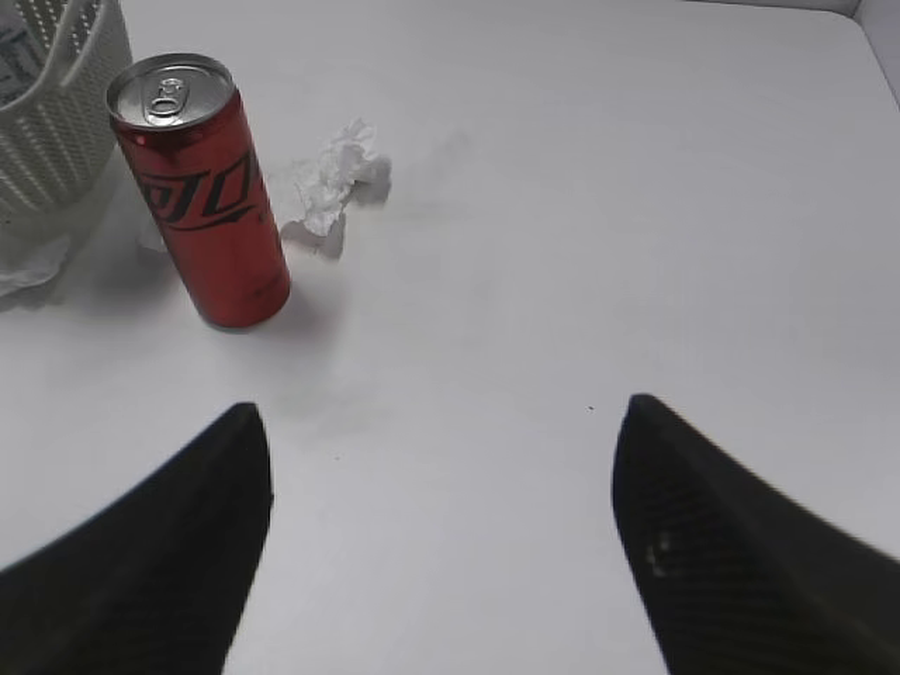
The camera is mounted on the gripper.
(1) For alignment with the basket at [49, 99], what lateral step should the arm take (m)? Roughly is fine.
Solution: left: 0.19 meters
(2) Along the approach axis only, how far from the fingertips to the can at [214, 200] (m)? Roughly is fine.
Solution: roughly 0.21 meters
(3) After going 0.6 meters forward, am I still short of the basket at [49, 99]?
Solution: no
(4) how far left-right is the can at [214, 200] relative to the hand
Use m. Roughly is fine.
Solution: left: 0.10 meters
